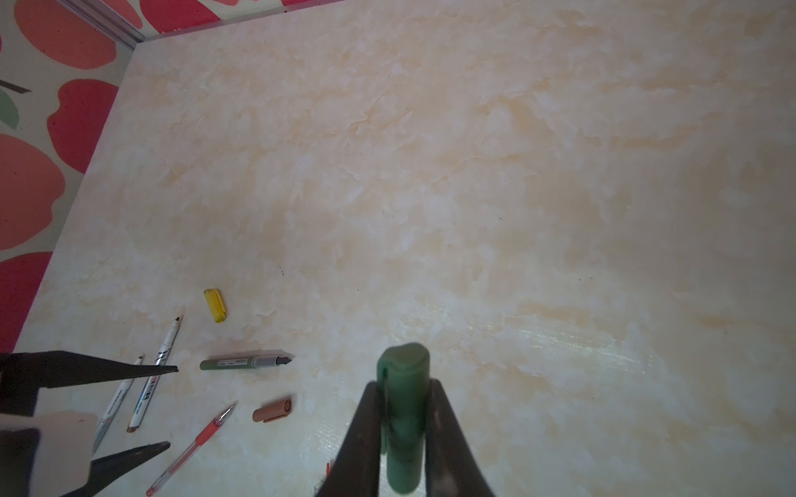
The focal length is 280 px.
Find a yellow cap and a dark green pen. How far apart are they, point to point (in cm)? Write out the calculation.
Yellow cap: pixel (211, 294), depth ~ 33.5 cm
Dark green pen: pixel (261, 361), depth ~ 29.4 cm
Gap across the image ~ 10.0 cm
Depth gap = 33.5 - 29.4 = 4.1 cm
Total distance = sqrt(gap across the image**2 + depth gap**2) = sqrt(10.0**2 + 4.1**2) = 10.8 cm
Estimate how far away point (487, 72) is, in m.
0.289
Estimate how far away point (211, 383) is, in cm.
31.9
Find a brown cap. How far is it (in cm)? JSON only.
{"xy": [277, 409], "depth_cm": 27.4}
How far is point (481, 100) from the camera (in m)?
0.284
